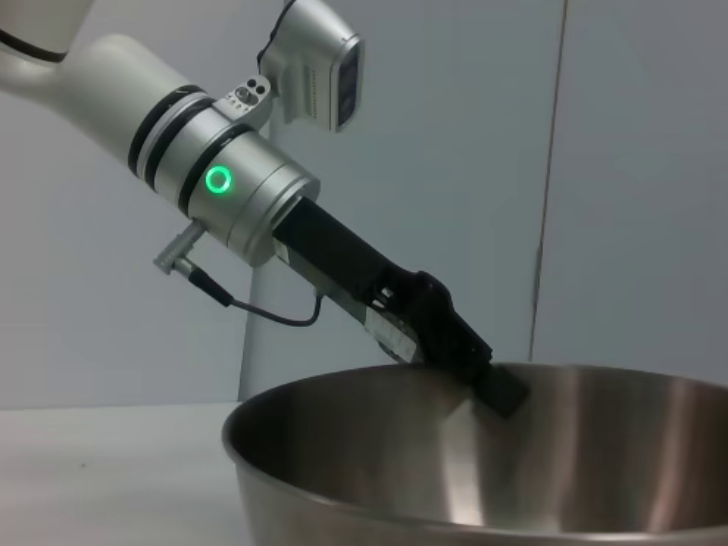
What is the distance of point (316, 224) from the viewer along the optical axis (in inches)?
18.26

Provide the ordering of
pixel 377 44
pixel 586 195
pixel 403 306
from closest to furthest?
1. pixel 403 306
2. pixel 586 195
3. pixel 377 44

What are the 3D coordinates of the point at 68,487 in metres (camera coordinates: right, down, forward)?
(-0.201, 0.146, 0.608)

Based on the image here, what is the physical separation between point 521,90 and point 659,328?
23.6cm

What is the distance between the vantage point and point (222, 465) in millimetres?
723

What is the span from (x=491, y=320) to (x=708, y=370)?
7.75 inches

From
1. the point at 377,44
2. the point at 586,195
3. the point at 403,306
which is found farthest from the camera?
the point at 377,44

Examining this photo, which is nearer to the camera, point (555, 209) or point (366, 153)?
point (555, 209)

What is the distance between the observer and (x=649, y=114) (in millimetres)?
657

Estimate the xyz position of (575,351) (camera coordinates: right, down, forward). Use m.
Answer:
(0.163, 0.060, 0.694)

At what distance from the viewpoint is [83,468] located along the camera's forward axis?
26.13 inches

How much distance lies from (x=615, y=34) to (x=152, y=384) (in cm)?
57.8

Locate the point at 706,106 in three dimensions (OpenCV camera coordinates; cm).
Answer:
(23.6, -11.5, 62.3)

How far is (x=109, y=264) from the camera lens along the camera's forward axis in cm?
90.0

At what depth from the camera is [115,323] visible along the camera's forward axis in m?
0.912

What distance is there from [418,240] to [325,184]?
6.23 inches

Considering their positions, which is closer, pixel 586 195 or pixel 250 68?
pixel 586 195

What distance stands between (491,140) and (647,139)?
0.502 feet

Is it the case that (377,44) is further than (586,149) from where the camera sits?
Yes

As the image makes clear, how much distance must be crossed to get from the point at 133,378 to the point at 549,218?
0.470 m

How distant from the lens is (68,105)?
0.476 meters

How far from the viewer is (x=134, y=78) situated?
0.471m

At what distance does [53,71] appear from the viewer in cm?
47.1
